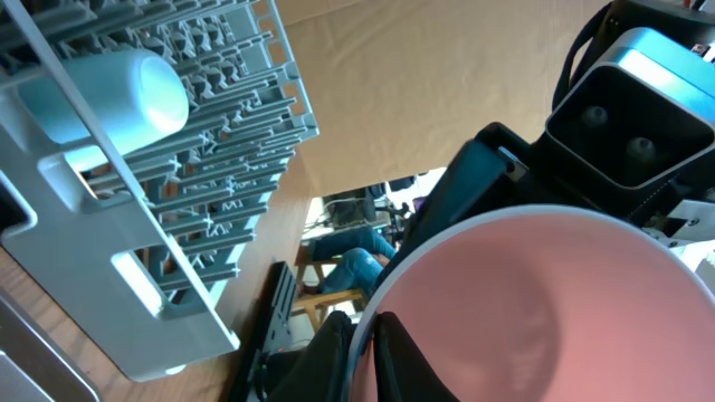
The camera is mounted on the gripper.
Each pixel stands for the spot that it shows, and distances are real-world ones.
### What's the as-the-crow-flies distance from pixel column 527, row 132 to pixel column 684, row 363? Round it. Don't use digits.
thirty-three inches

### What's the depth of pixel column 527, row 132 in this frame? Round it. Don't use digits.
thirty-four inches

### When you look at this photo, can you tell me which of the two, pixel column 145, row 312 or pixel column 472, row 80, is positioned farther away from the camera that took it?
pixel column 472, row 80

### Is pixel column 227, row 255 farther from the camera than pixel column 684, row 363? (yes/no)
yes

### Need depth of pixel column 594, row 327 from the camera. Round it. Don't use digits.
five inches

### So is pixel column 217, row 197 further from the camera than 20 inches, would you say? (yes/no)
no

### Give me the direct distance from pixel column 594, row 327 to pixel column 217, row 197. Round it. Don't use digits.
twelve inches

